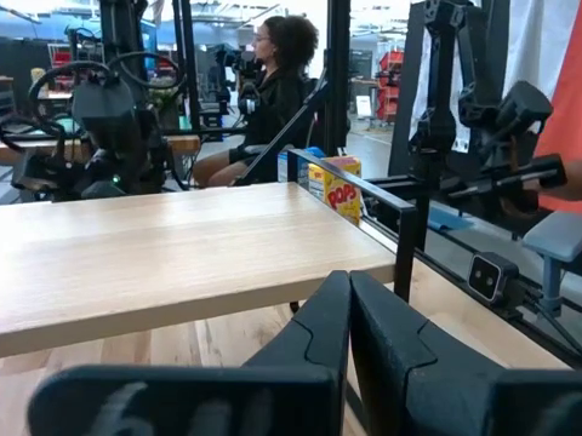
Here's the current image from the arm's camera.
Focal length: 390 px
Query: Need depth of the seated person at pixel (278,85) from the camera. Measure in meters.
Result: 1.767
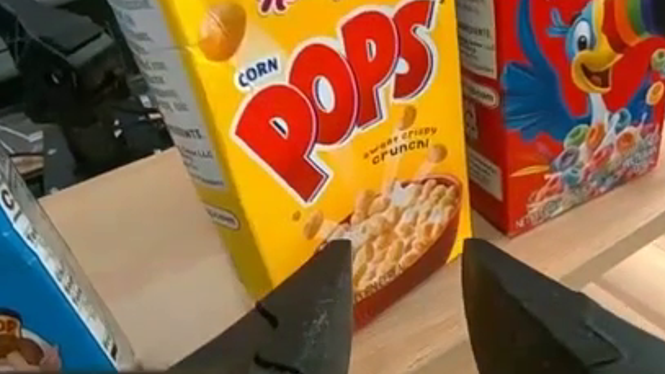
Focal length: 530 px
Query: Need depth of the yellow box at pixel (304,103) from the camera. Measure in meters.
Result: 0.123
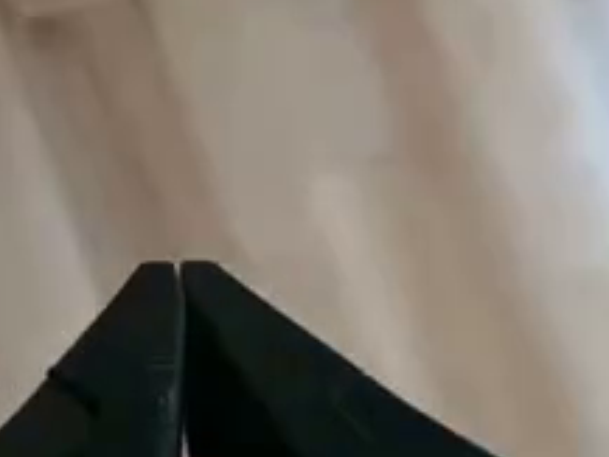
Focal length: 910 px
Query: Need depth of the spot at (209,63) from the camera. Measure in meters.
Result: 0.325
